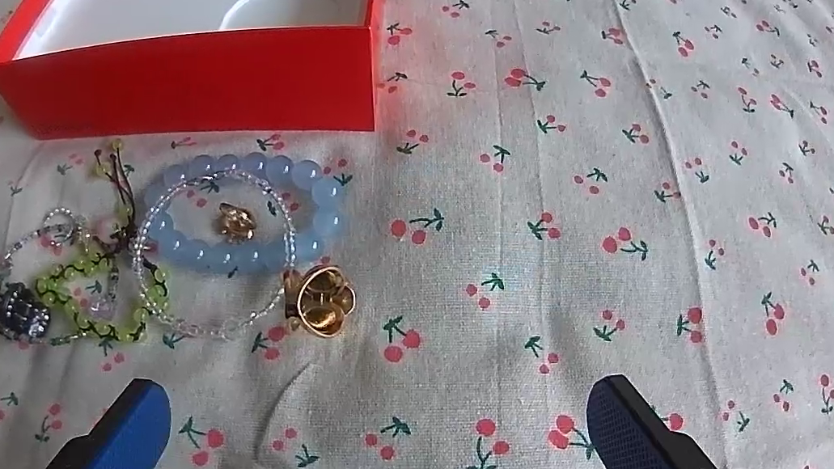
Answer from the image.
- Is the gold flower brooch at pixel 321,302's width under 0.5 inches?
- No.
- How far back from the lens is the open red box at pixel 201,73?
- ~6.8 inches.
- Say the depth of the gold flower brooch at pixel 321,302.
- ~6.7 inches.
